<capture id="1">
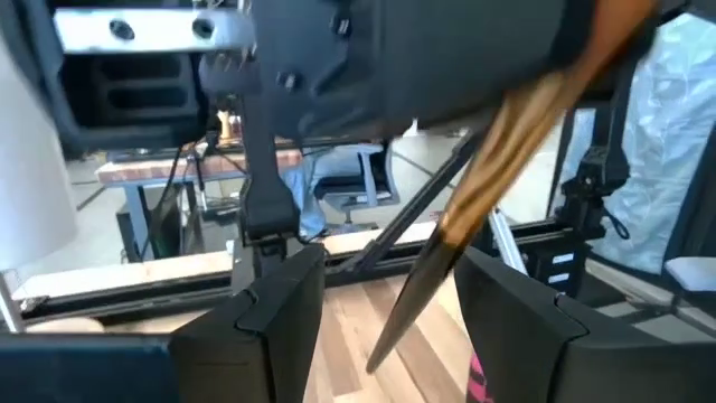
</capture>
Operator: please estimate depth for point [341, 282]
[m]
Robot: 0.58m
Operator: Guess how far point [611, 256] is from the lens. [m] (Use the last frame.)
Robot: 2.05m
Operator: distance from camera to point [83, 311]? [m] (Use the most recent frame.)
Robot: 0.50m
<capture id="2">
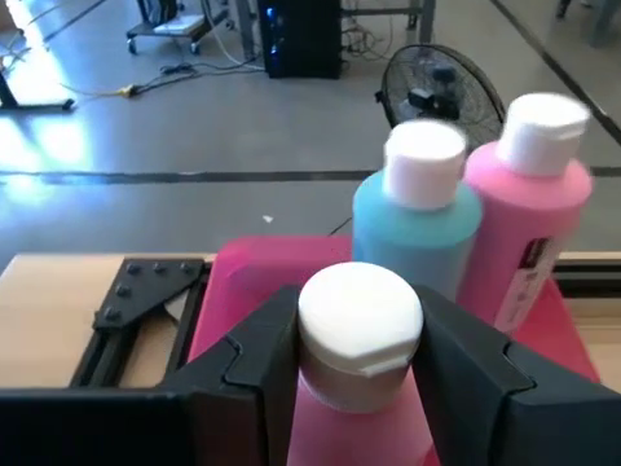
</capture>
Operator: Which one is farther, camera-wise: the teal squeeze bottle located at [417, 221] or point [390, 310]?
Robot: The teal squeeze bottle located at [417, 221]
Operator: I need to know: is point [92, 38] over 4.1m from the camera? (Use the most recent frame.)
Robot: No
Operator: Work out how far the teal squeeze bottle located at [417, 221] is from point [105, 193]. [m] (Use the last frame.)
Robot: 1.93m
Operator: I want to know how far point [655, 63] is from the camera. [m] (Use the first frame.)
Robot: 1.71m
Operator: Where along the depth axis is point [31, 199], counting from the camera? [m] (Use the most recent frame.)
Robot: 1.81m
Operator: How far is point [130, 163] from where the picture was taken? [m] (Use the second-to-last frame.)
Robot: 1.46m
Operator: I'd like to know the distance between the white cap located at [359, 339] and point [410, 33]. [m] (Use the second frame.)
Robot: 3.51m
